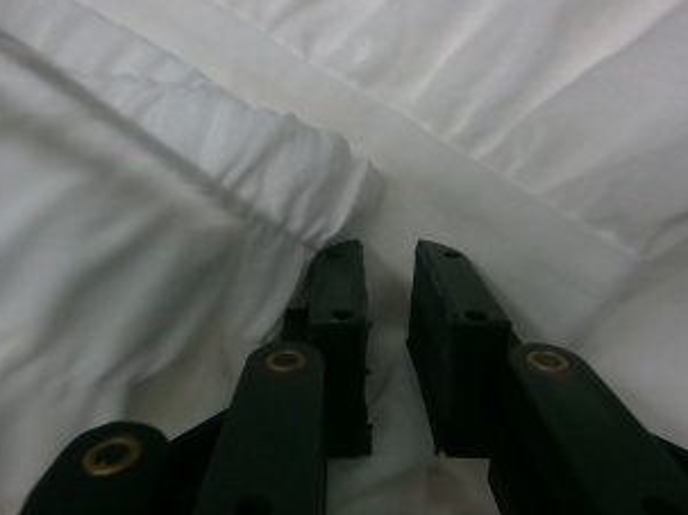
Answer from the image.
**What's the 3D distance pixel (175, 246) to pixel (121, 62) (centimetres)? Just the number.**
8.5

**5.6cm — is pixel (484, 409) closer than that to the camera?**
no

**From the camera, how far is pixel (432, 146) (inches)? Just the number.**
5.2

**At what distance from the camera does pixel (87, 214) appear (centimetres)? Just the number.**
13.3

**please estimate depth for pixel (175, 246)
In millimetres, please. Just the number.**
124

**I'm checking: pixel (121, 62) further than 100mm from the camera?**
yes

